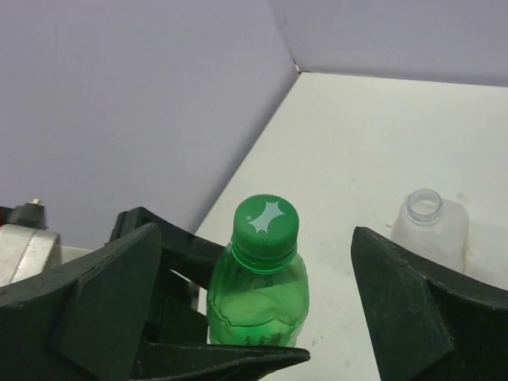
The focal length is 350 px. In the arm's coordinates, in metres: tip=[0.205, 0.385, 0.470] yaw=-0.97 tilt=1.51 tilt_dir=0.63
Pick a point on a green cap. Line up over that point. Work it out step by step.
Green cap: at (265, 216)
Where the gripper would land: (255, 232)
Gap right in the image ≈ 0.004 m
Gap up in the image ≈ 0.008 m
Image right, in the arm's axes = (cos(yaw), sin(yaw)) = (cos(-0.97), sin(-0.97)) = (0.565, -0.825)
Image up, in the arm's axes = (-sin(yaw), cos(yaw)) = (0.825, 0.565)
Move = gap right · image right + gap up · image up = 0.004 · (0.565, -0.825) + 0.008 · (0.825, 0.565) = (0.009, 0.001) m
Goal = tip + move = (0.205, 0.385) + (0.009, 0.001) = (0.214, 0.386) m
Length of the move = √(0.009² + 0.001²) = 0.009 m
Lined up already (within 0.02 m)? 0.009 < 0.02, so yes
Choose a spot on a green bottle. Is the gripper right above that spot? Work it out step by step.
Green bottle: at (258, 289)
Where the gripper would land: (255, 232)
Gap right in the image ≈ -0.015 m
Gap up in the image ≈ -0.011 m
Image right, in the arm's axes = (cos(yaw), sin(yaw)) = (cos(-0.97), sin(-0.97)) = (0.565, -0.825)
Image up, in the arm's axes = (-sin(yaw), cos(yaw)) = (0.825, 0.565)
Move = gap right · image right + gap up · image up = -0.015 · (0.565, -0.825) + (-0.011) · (0.825, 0.565) = (-0.018, 0.006) m
Goal = tip + move = (0.205, 0.385) + (-0.018, 0.006) = (0.187, 0.391) m
Length of the move = √((-0.018)² + 0.006²) = 0.019 m
Lined up (within 0.02 m)? 0.019 < 0.02, so yes
